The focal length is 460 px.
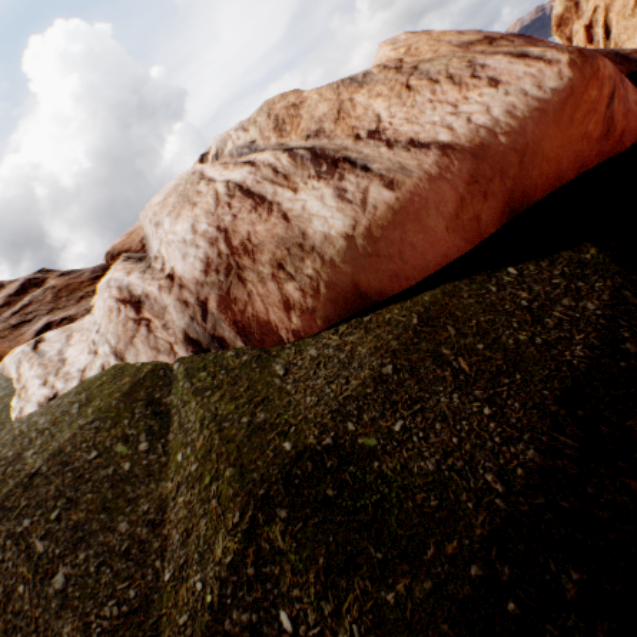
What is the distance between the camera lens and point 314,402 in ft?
10.7

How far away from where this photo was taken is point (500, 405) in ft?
9.65

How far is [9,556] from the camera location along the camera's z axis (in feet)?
10.6

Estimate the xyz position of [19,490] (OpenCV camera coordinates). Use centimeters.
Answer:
(-224, 129, 356)

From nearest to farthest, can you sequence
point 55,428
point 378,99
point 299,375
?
point 299,375 → point 55,428 → point 378,99

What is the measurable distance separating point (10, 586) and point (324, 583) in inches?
86.3

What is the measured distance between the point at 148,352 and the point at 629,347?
3.94 metres

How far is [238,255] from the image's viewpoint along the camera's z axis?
4.42 meters

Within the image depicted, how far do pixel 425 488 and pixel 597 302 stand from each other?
6.42ft

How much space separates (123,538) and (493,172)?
4206 millimetres

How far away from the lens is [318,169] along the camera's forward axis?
4.85 meters

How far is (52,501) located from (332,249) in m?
2.92

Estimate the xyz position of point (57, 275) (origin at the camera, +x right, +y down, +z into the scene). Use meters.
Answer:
(-4.52, -0.76, 8.29)

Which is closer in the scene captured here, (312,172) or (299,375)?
(299,375)

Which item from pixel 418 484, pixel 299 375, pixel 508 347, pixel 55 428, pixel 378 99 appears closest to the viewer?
pixel 418 484

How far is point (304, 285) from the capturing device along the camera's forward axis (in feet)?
13.2

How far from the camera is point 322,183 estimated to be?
4.63m

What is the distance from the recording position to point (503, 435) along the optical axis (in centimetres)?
280

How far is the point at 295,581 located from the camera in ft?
8.28

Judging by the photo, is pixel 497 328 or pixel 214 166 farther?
pixel 214 166

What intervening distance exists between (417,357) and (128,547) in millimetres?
2346

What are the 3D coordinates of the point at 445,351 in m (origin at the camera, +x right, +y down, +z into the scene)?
(0.95, 0.24, 3.34)

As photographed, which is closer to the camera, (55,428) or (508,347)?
(508,347)
